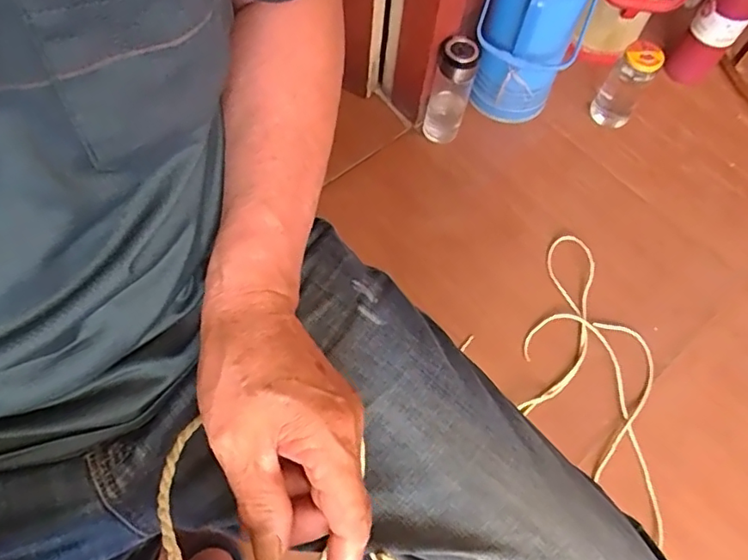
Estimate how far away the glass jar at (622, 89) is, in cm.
99.7
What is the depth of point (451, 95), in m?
0.918
